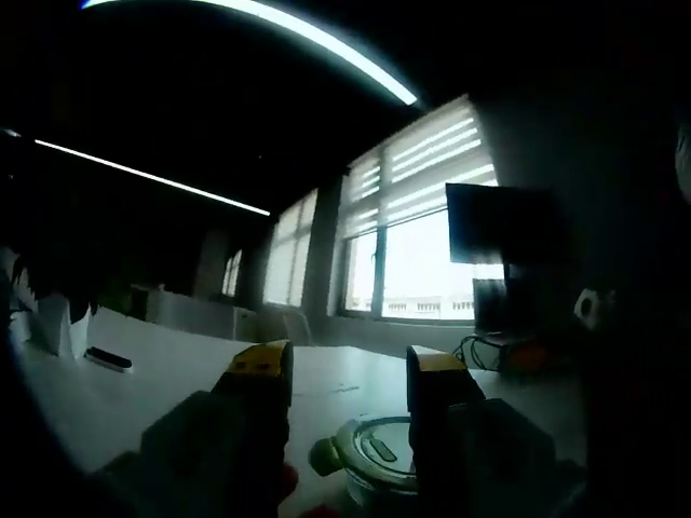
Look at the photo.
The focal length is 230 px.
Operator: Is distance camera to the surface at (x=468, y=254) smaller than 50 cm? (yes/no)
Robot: no
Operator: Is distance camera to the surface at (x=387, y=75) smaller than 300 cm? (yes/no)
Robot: yes
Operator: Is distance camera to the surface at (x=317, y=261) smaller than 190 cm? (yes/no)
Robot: no
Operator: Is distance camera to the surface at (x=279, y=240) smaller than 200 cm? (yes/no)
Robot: no
